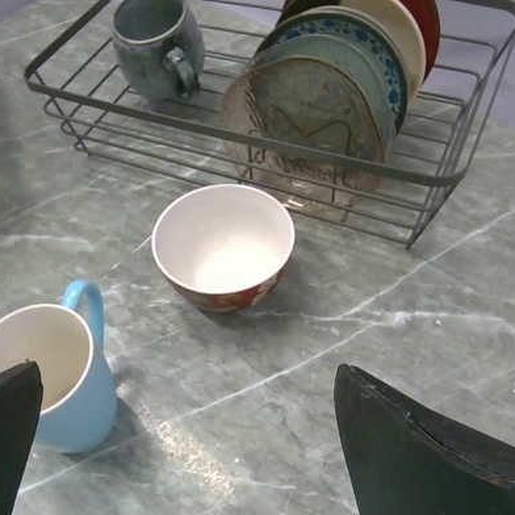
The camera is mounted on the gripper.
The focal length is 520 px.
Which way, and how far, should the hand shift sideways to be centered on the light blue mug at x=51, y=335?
Left 10.3 cm

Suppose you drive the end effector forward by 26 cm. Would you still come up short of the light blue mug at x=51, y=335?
No

